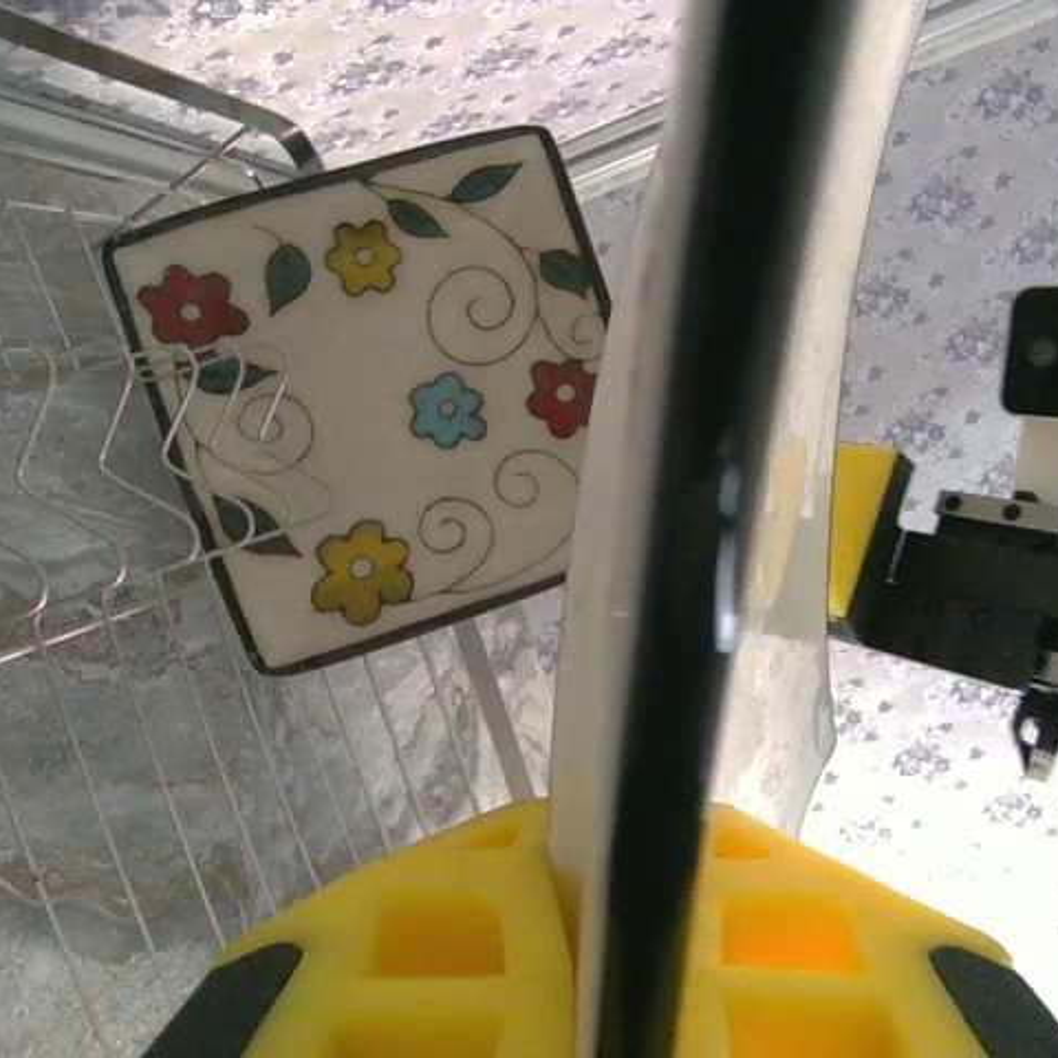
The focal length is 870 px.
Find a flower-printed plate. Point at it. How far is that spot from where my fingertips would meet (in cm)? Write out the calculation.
Where the fingertips would meet: at (615, 855), depth ≈ 9.3 cm
Flower-printed plate: at (364, 340), depth ≈ 40.7 cm
Ahead = object depth − fingertip depth = 40.7 − 9.3 = 31.4 cm
Right of the fingertips ≈ -11.4 cm
Down from the fingertips ≈ -12.4 cm
Straight-line distance = √(ahead² + right² + down²) = √(31.4² + (-11.4)² + (-12.4)²) = 35.6 cm
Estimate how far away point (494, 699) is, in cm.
67.0
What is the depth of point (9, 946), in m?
0.301
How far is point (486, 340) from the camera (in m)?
0.416
